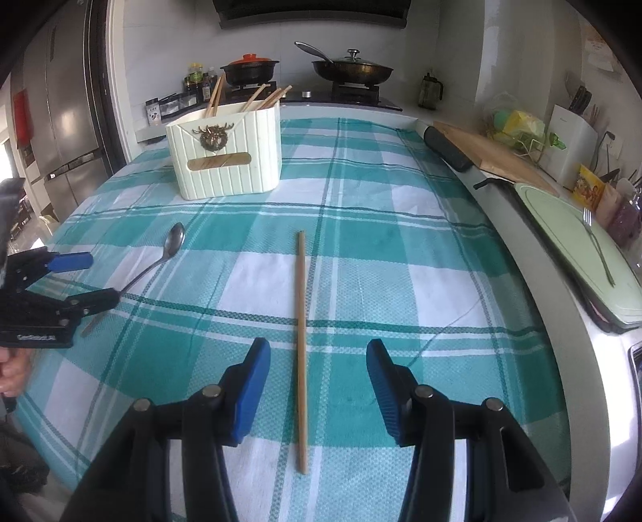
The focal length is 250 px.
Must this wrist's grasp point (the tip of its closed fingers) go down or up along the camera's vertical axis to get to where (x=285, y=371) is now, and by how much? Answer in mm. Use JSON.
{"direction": "down", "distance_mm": 31}

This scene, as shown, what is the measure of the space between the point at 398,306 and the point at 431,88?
1158 millimetres

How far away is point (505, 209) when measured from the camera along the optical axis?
9.76 inches

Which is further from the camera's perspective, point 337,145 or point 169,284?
point 337,145

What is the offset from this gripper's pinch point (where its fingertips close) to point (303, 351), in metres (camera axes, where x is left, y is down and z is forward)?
(0.011, 0.018, 0.048)

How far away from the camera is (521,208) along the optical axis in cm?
22.3

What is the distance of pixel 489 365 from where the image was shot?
0.164m

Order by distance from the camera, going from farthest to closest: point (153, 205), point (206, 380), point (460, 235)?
1. point (153, 205)
2. point (460, 235)
3. point (206, 380)

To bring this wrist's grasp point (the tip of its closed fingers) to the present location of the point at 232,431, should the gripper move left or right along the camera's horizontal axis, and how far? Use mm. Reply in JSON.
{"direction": "left", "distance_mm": 27}

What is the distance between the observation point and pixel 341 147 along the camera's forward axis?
478 millimetres

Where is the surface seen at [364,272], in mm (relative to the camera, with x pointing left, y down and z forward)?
(-46, -5, 234)

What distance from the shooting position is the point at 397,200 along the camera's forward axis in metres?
0.328

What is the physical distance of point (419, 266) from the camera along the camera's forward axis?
241mm

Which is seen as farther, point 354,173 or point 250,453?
point 354,173

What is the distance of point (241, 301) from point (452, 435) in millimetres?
190

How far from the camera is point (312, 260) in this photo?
0.244 meters

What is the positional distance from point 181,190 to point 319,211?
21.7 centimetres

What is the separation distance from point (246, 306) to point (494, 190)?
35.3 cm

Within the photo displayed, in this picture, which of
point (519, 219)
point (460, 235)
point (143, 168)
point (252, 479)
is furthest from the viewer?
point (143, 168)

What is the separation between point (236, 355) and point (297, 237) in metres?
0.145

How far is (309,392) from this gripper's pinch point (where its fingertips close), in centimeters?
5.2

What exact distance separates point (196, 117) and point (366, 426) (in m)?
0.478

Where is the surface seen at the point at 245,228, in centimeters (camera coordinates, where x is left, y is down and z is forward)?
(8.4, -5.9, 28.0)

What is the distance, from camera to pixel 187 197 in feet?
1.072

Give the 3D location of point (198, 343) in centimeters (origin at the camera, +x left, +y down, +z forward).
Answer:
(9.6, 5.3, 17.9)

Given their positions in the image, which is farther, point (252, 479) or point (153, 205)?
point (153, 205)

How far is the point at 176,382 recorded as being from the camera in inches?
6.05
